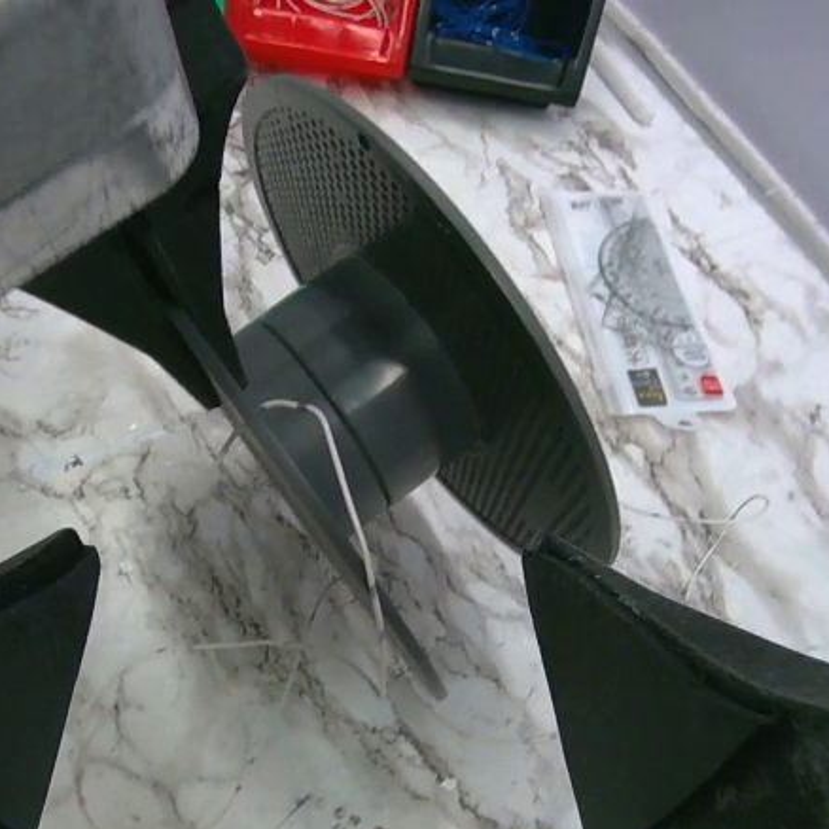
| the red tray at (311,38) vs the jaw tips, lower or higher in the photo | higher |
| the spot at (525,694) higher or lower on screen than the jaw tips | lower |
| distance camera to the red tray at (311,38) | 19.1 inches |
